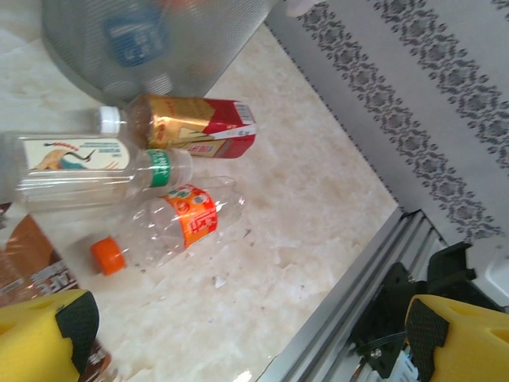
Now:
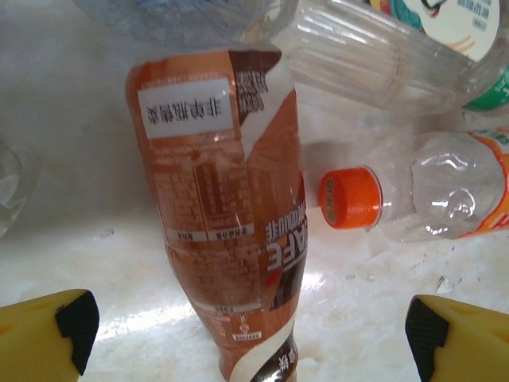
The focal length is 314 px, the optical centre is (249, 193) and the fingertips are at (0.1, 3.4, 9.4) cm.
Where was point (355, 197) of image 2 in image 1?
[105, 253]
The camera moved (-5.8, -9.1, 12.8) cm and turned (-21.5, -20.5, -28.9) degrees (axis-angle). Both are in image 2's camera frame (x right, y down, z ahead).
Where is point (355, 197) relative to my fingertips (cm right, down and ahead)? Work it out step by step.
Match in image 1: (105, 253)
Lens distortion: small
Without the rotation = (105, 253) rotated by (21.5, 20.5, 28.9) degrees = (239, 92)
Disparity in x = 239 - 355 = -116 px
Pixels from centre = 239 - 249 = -10 px
Depth = (focal length * move right - pixels from centre * move ahead) / disparity = (314 * (-5.8) - (-10) * 12.8) / (-116) = (-1821.2 - (-128)) / (-116) = -1693.2 / (-116) = 14.6 cm
Right of the camera = (x - centre x) * depth / focal length = (355 - 249) * 14.6 / 314 = 4.9 cm
Down from the camera = (y - centre y) * depth / focal length = (197 - 193) * 14.6 / 314 = 0.2 cm
Offset = (right, down, depth) - fingertips = (4.9, 0.2, 14.6) - (0.1, 3.4, 9.4) = (4.8, -3.2, 5.2) cm
Between the fingers? no
